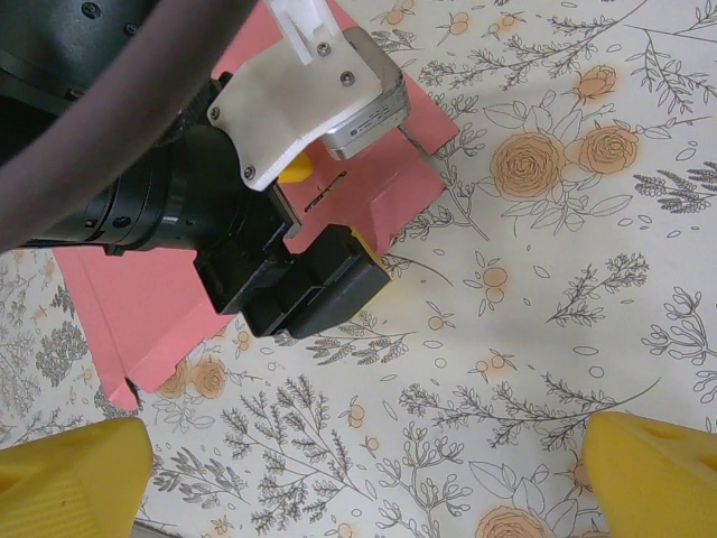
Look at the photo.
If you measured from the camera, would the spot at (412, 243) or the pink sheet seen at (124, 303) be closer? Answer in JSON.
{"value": "spot at (412, 243)"}
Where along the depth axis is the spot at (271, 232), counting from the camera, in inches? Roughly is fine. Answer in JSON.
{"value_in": 7}
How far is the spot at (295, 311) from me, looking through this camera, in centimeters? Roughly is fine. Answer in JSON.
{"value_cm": 21}
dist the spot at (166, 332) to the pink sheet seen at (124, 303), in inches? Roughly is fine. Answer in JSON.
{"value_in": 2}
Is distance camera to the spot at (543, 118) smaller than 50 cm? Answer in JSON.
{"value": true}
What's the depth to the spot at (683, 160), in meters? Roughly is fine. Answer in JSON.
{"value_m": 0.21}
